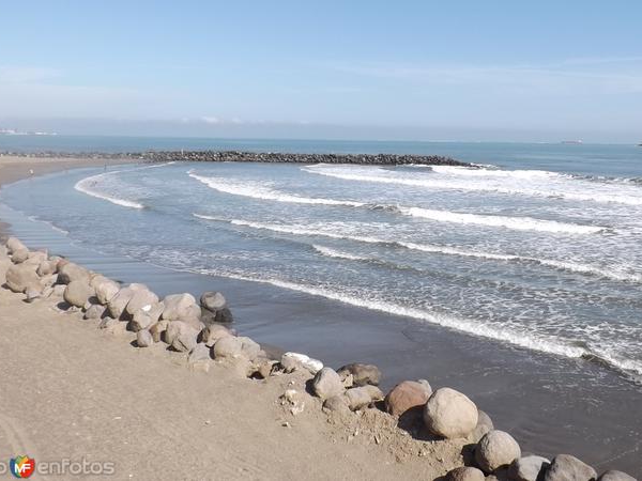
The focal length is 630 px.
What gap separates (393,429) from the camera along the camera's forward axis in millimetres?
6116

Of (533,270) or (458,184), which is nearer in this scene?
(533,270)

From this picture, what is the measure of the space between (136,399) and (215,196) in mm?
24744

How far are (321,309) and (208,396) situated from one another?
4.30 metres

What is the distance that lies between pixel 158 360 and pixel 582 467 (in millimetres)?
5148

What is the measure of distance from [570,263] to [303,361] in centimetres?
864

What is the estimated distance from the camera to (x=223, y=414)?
21.4 feet

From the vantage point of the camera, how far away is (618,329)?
939 centimetres

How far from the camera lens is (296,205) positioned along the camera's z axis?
87.1 feet

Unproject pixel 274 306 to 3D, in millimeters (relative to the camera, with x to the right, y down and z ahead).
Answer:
(-825, 1176, 11286)

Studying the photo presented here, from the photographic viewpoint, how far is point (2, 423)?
6189 millimetres

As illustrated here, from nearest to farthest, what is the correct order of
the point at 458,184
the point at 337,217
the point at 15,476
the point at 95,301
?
the point at 15,476 < the point at 95,301 < the point at 337,217 < the point at 458,184

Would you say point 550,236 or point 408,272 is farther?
point 550,236

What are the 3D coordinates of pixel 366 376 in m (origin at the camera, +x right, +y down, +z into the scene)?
(0.53, 1.59, 7.29)

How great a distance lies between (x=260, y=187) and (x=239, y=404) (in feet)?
97.2

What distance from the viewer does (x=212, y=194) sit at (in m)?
32.2

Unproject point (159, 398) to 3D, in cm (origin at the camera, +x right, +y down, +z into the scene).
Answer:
(-172, 170, 687)

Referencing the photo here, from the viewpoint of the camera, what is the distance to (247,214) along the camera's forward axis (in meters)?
24.2

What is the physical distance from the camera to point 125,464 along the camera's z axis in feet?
18.1

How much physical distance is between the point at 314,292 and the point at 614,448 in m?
6.91

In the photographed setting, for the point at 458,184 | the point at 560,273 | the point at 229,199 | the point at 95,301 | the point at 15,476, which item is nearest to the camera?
the point at 15,476

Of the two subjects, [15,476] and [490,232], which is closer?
[15,476]

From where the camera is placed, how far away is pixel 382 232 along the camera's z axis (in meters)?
18.7
